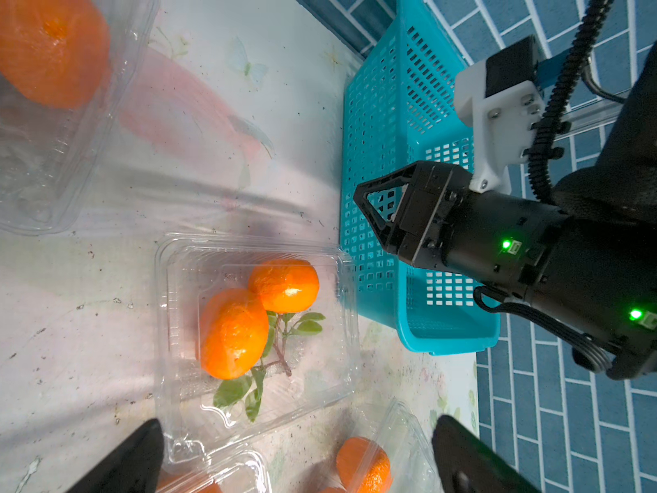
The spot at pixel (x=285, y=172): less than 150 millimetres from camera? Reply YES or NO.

NO.

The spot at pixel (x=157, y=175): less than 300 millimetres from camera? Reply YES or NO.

YES.

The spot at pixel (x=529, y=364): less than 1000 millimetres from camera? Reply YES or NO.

YES.

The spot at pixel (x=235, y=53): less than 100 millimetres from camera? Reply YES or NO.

NO.

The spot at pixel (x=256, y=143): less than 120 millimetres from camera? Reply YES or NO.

NO.

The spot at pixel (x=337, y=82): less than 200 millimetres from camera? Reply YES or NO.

NO.

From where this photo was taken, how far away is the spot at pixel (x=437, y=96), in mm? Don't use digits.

Four hundred twenty-two millimetres.

